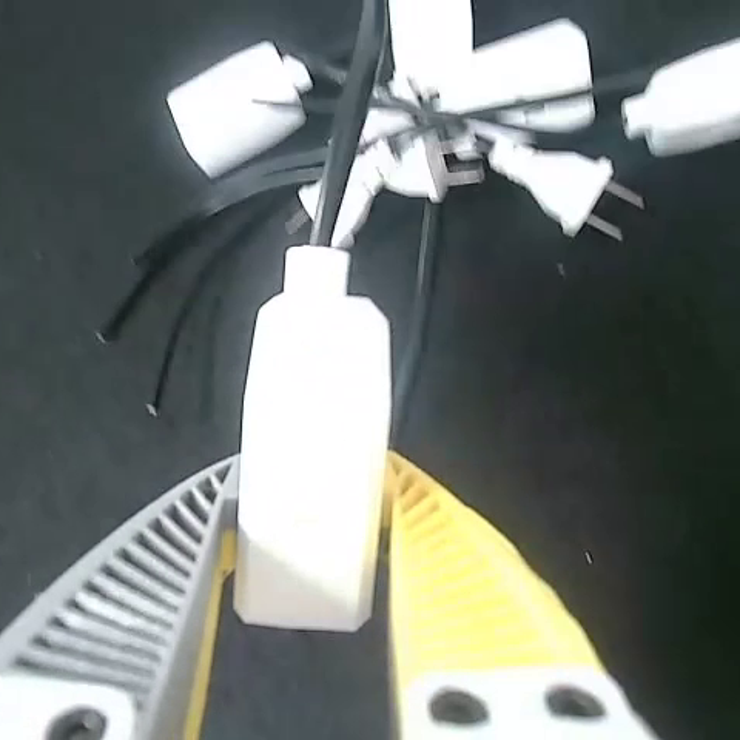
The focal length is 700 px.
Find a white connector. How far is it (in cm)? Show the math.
Pixel: (566, 184)
Edges: (558, 222), (570, 153)
Size in the image = √((570 - 558)² + (222 - 153)²) = 70 px
Physical size ≈ 2.3 cm
Depth = focal length · physical size / size in the image = 700 · 2.3 / 70 = 23.0 cm
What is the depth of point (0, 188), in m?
0.320
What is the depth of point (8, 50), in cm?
33.7
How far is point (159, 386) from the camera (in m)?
0.276
